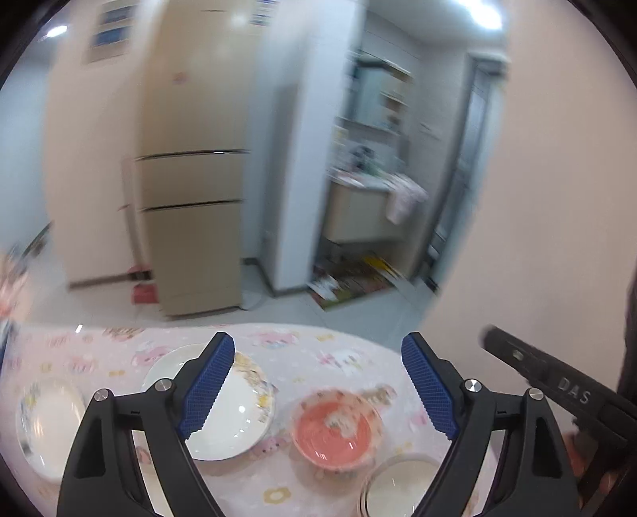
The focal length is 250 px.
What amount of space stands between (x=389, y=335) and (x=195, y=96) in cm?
173.9

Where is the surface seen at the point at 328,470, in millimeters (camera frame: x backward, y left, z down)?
(-252, -15, 281)

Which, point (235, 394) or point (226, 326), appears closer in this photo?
point (235, 394)

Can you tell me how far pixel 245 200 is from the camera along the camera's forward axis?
167.6 cm

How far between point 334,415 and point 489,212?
0.478 m

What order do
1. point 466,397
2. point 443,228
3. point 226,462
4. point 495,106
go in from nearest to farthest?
point 466,397 → point 226,462 → point 495,106 → point 443,228

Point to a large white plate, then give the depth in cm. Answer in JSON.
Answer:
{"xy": [235, 418], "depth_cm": 30.0}

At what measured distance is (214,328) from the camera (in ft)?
1.457

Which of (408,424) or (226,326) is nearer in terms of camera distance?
(408,424)

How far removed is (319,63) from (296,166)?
2.001 ft

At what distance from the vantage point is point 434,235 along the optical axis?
2.002 metres

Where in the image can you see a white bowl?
(398,487)

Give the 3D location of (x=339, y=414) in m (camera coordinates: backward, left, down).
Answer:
(-0.321, -0.032, 0.221)

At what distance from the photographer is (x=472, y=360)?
46.2cm

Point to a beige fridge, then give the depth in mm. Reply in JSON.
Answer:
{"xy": [191, 199], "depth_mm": 1006}

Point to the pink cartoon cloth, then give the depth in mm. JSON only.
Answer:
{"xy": [303, 350], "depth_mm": 445}

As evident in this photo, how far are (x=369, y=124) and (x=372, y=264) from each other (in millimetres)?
1298

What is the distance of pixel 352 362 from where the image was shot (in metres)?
0.437

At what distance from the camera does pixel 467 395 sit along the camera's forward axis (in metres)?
0.070

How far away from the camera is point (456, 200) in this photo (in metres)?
1.777

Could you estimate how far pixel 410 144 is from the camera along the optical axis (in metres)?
1.879

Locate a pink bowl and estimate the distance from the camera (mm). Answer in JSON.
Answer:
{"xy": [335, 432], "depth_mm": 302}
